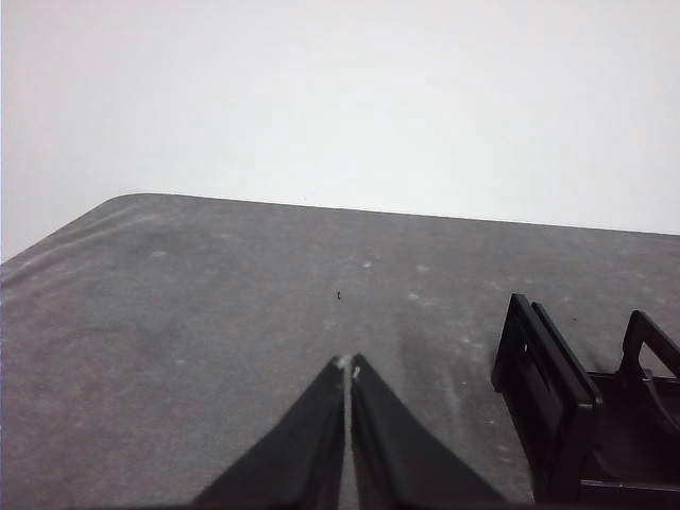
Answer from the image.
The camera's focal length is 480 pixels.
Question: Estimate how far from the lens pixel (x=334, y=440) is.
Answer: Close to 3.8 inches.

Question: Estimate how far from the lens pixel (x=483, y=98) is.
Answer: Close to 26.4 inches.

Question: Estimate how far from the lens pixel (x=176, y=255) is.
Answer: Close to 22.0 inches.

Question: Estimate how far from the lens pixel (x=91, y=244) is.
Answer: Close to 22.4 inches.

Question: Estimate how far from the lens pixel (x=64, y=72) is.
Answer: Close to 27.0 inches.

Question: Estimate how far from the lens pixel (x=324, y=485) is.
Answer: Close to 3.5 inches.

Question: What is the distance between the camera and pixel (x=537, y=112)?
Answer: The depth is 26.6 inches.

